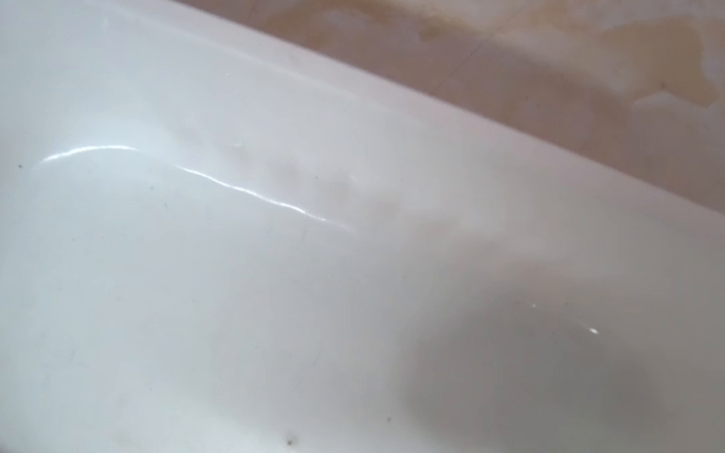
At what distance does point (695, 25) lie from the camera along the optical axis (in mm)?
169

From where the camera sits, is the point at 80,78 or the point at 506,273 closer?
the point at 80,78

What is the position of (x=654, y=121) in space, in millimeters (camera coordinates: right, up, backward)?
(99, 32, -162)

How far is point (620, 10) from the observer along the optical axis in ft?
0.551

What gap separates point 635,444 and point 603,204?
0.286 ft

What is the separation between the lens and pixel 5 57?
11.7 centimetres

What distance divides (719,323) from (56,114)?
19.1cm

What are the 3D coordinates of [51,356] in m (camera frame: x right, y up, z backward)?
(-0.098, -0.038, -0.136)

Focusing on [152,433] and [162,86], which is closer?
[162,86]

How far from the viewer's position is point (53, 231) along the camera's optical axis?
0.461ft

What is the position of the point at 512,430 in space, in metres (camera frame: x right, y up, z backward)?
(0.048, -0.061, -0.142)

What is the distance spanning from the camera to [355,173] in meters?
0.126

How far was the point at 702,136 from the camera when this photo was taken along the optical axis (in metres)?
0.163

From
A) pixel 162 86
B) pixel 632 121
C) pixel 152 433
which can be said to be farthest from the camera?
pixel 632 121

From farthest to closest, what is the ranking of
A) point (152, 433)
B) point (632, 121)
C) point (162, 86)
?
point (632, 121)
point (152, 433)
point (162, 86)

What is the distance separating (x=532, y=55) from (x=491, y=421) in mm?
115

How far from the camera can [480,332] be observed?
0.145m

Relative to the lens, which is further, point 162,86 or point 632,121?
point 632,121

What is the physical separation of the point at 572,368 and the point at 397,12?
0.409 feet

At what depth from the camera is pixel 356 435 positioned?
139 mm

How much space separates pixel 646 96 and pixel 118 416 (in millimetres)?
201

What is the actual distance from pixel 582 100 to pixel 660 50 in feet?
0.107

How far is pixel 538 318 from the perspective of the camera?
14.6cm
